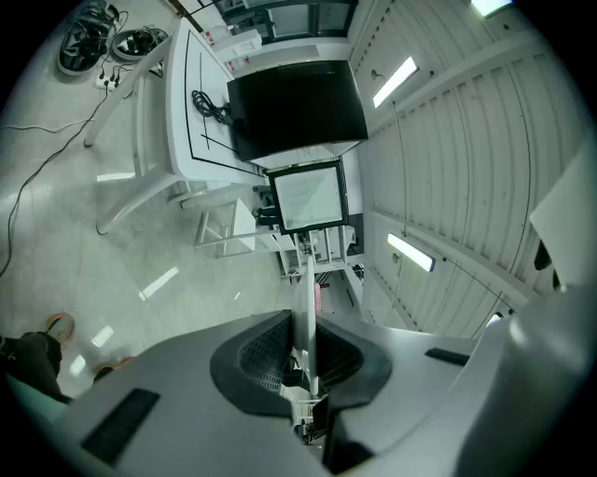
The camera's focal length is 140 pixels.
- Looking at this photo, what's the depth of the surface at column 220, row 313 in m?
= 1.30
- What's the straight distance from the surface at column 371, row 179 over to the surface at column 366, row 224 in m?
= 1.33
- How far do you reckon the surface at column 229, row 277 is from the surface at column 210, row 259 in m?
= 0.39
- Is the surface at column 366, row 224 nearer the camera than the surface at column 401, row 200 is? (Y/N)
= N
